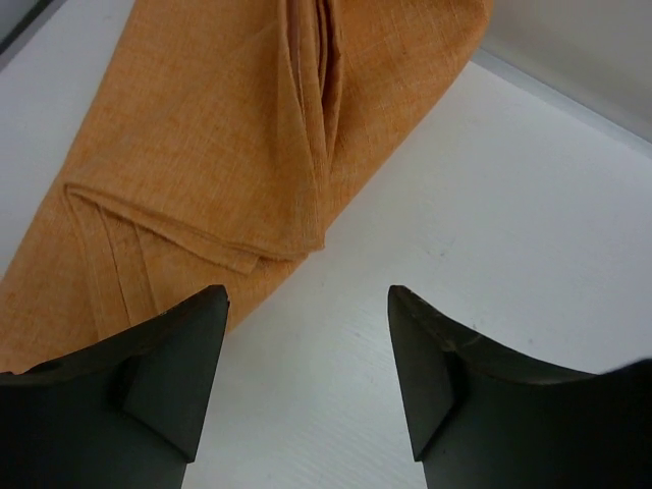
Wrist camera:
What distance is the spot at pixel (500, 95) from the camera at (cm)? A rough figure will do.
Roughly 34 cm
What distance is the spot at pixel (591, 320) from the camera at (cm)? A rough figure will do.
Roughly 29 cm
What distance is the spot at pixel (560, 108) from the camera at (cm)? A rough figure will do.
Roughly 34 cm
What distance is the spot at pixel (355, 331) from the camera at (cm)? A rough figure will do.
Roughly 28 cm
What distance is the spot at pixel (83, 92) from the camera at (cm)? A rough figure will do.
Roughly 31 cm
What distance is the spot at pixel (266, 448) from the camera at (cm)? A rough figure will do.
Roughly 26 cm
